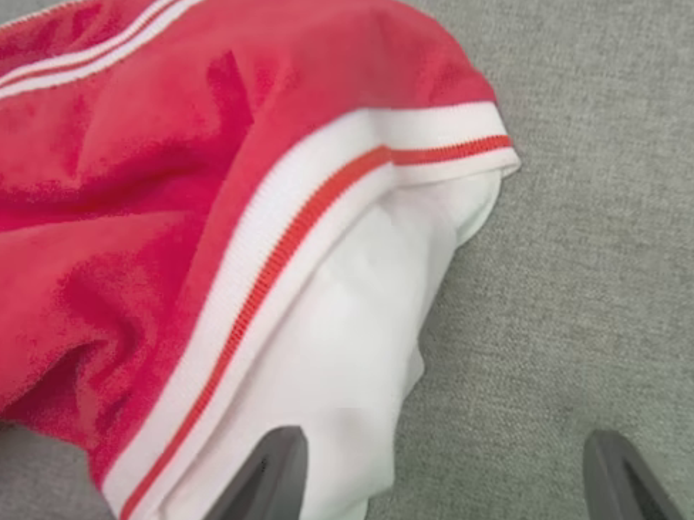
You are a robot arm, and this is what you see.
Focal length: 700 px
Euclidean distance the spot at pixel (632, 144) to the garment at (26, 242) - 14 centimeters
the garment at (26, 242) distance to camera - 15 centimeters
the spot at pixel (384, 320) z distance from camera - 13 centimeters
